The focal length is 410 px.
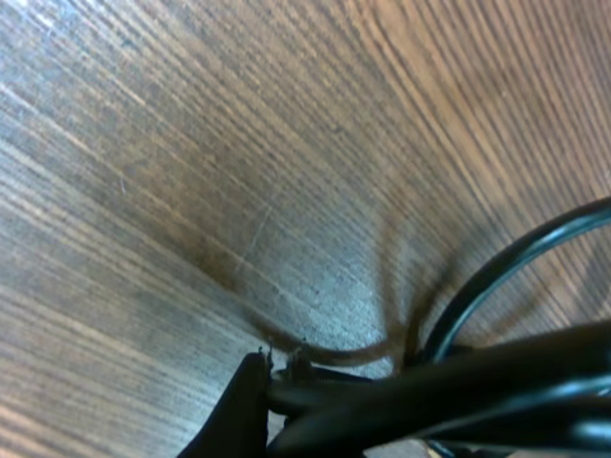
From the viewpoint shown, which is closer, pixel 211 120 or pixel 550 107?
pixel 211 120

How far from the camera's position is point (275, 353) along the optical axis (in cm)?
11.9

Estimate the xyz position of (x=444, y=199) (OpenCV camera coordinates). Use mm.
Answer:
(39, -8, 120)

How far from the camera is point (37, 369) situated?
0.10m

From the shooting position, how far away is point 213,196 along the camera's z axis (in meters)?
0.10

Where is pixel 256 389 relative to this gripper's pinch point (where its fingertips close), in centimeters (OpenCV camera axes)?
(-0.2, -0.5, -2.1)

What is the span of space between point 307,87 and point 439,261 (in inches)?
2.64

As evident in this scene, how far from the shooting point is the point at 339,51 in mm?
94

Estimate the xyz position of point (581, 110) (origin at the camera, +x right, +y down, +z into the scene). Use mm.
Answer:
(81, -35, 126)

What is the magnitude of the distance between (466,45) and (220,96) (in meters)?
0.06

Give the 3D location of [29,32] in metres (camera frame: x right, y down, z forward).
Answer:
(-0.051, -0.036, 0.073)

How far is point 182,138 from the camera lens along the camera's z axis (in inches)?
3.50

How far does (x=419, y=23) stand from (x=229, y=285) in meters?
0.08

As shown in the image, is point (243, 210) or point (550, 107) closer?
point (243, 210)

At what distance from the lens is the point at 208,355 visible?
4.39 inches

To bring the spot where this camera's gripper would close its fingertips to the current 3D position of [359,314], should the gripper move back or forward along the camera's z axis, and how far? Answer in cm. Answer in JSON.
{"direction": "forward", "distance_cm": 3.0}

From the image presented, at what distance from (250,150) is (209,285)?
36 mm

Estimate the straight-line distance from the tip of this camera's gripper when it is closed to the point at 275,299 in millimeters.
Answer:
23

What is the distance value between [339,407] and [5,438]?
93 millimetres

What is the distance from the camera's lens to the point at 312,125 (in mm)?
98

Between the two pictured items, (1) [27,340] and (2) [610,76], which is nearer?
(1) [27,340]

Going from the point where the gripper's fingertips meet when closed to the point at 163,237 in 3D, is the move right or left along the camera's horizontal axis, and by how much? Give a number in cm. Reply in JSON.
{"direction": "left", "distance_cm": 2.7}

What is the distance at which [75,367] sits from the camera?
3.91 inches

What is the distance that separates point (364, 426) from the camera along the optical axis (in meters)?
0.06

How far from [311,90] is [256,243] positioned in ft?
0.13
